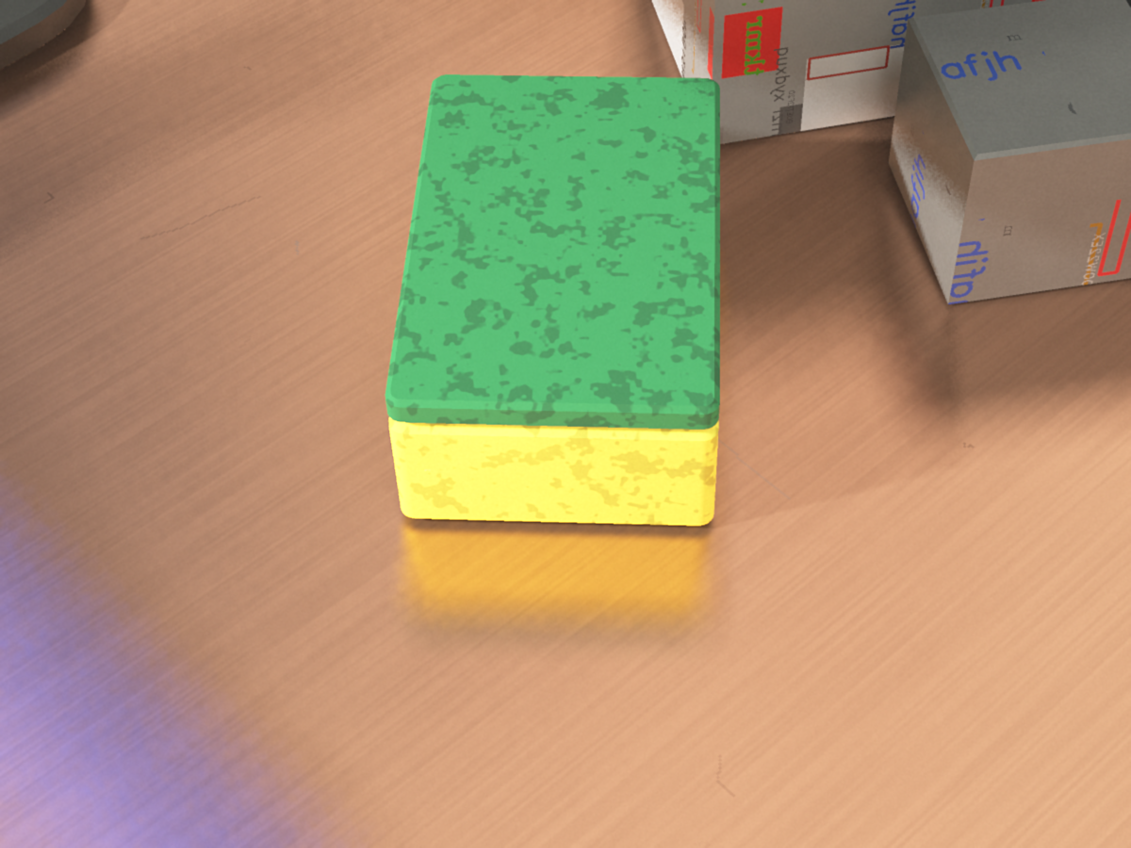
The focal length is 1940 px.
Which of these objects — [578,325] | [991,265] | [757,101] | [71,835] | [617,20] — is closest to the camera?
[71,835]

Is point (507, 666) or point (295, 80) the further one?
point (295, 80)

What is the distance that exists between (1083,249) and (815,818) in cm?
13.4

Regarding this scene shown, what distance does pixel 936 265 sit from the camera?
39.1 cm

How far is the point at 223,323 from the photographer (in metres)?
0.389

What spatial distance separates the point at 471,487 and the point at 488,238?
0.046m

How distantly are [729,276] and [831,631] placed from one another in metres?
0.088

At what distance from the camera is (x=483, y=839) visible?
0.313 m

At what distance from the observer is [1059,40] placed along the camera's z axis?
0.379 metres

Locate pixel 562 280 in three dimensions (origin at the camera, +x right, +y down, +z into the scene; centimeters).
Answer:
(-0.1, -2.6, 34.7)

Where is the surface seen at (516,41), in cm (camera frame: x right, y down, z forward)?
(-1.1, -8.8, 44.5)

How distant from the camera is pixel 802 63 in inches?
16.04

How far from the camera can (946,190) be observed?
0.377 meters

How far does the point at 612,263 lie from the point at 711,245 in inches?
0.73

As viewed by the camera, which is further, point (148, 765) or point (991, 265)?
point (991, 265)

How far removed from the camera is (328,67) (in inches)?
17.37

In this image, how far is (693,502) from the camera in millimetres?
346
